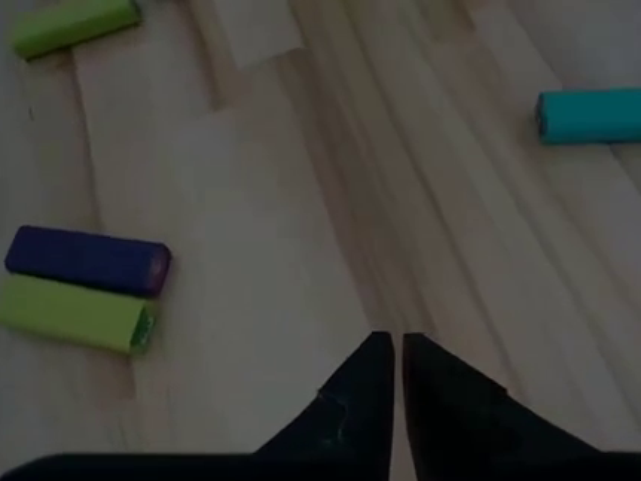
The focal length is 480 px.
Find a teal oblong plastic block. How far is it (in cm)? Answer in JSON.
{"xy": [631, 113], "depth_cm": 23.0}
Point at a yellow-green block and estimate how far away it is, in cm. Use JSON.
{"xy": [82, 314], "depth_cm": 21.7}
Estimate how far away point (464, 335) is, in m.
0.212
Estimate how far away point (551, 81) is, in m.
0.257
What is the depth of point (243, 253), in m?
0.236
